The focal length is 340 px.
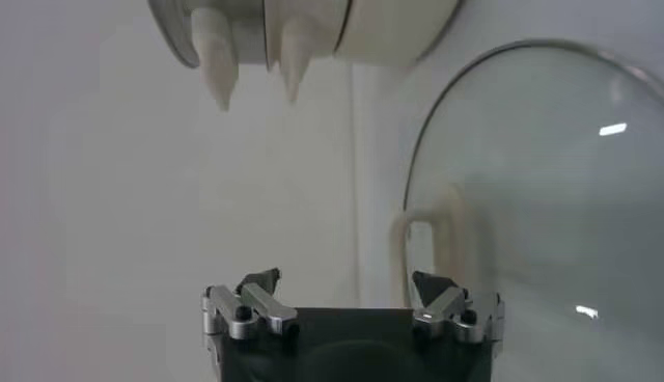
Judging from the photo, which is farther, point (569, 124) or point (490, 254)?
point (490, 254)

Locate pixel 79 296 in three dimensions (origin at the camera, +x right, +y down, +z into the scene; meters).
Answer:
(-0.408, 0.166, 0.541)

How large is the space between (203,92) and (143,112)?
10.2 cm

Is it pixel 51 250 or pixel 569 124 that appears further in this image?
pixel 51 250

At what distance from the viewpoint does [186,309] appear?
558 mm

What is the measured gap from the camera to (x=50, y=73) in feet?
1.782

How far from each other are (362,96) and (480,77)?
29.4cm

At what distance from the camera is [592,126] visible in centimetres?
16.1

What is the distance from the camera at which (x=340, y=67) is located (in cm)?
59.0

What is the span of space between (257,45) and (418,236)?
22.9cm

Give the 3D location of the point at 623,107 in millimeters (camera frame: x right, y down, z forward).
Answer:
(127, -37, 148)

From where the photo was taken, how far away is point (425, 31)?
0.256 m

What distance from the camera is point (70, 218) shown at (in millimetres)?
542

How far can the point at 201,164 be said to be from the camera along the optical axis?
566mm

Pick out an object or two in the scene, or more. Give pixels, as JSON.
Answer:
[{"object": "handle", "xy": [398, 254]}]

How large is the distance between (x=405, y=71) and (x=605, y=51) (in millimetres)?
217

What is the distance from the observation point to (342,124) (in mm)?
593

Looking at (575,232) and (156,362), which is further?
(156,362)
